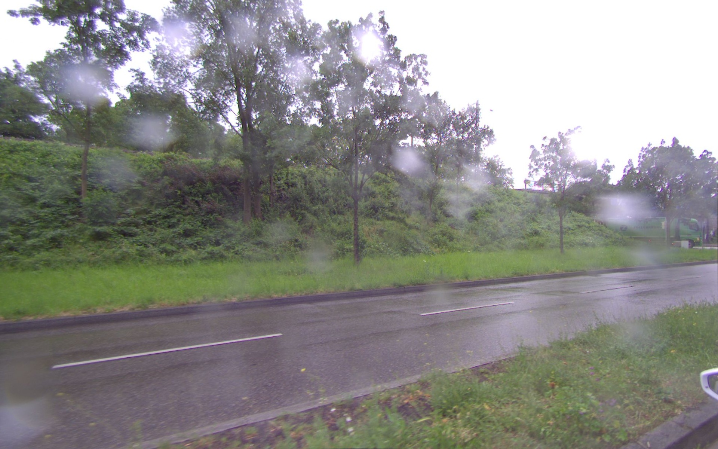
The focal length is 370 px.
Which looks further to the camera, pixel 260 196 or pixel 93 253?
pixel 260 196

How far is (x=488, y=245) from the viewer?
22.7 meters

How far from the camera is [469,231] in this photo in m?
24.8

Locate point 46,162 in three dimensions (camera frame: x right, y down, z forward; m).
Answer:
(-15.52, -3.04, 18.16)

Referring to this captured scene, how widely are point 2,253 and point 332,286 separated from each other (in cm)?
1119

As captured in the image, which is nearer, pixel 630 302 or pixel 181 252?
pixel 630 302

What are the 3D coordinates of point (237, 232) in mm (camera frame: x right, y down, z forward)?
(-5736, 232, 17029)

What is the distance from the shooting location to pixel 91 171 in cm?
1822

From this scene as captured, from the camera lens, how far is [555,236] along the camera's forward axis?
27.9 meters

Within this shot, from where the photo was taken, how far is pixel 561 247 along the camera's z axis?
23131mm

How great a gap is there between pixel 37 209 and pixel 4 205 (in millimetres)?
1063

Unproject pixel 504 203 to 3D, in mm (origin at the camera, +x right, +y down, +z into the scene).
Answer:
(12710, -2016, 32737)

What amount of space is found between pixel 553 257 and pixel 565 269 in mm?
3304

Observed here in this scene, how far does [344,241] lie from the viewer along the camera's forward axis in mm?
18419

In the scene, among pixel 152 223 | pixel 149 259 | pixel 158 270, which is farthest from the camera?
pixel 152 223

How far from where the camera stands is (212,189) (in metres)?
20.3

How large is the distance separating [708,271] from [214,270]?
19.8 metres

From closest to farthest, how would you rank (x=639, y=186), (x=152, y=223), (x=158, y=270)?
(x=158, y=270)
(x=152, y=223)
(x=639, y=186)

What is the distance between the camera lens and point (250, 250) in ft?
52.0

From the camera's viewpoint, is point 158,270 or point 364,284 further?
point 158,270

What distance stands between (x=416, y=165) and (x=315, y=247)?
264 inches

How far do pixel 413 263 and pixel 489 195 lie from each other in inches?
765

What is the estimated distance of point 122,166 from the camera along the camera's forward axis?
1907 centimetres
